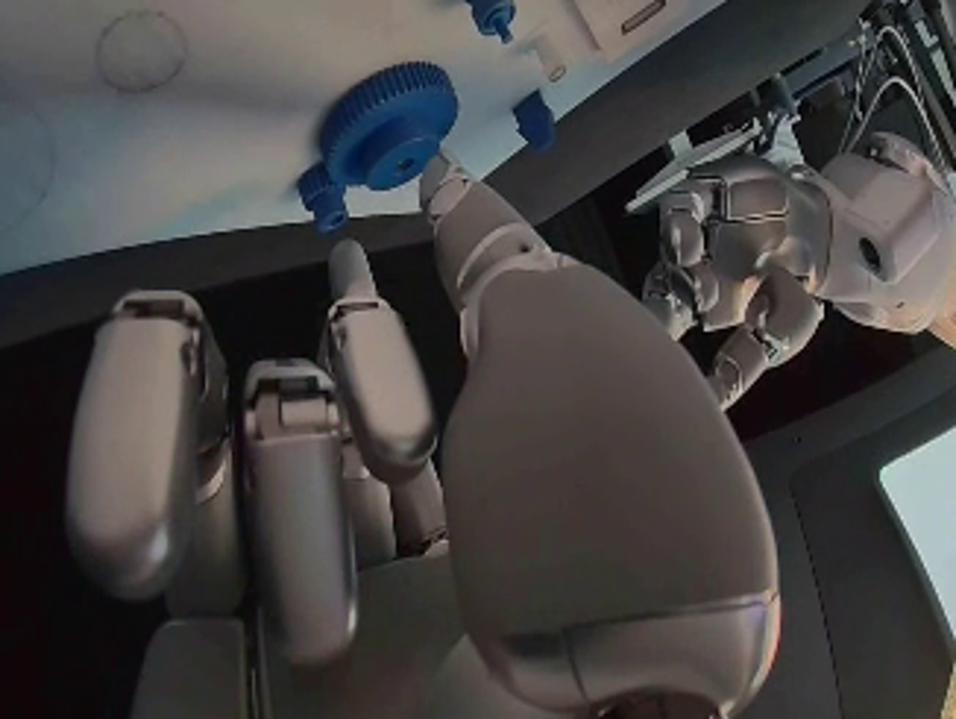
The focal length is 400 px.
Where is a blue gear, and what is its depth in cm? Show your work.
Position in the image: (382, 130)
Edges: (372, 77), (406, 180)
Size in pixels = √((406 − 372)² + (180 − 77)²) = 108 px
Actual size ≈ 4.2 cm
Distance = focal length × actual size ÷ size in pixels = 400 × 4.2 ÷ 108 = 15.6 cm
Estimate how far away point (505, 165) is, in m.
0.32
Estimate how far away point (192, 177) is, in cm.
12.1
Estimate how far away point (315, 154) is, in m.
0.16
